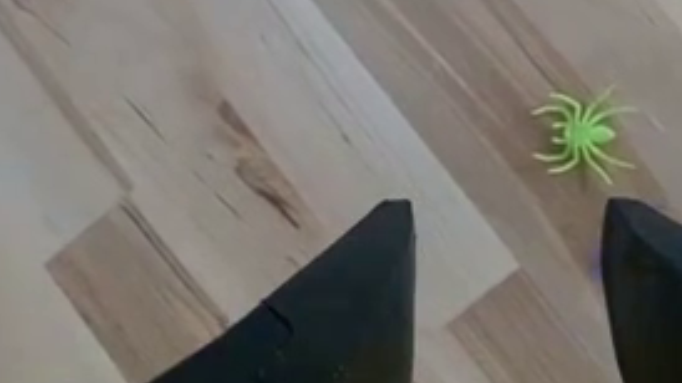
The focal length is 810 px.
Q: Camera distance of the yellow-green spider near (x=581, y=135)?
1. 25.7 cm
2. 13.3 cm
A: 1
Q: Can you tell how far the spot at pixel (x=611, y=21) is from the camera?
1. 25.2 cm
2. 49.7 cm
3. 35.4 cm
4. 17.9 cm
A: 1
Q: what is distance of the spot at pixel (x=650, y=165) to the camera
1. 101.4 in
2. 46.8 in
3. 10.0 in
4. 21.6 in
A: 3
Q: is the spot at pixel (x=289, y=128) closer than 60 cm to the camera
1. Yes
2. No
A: 1
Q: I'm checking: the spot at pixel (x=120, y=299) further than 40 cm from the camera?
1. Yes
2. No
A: 2
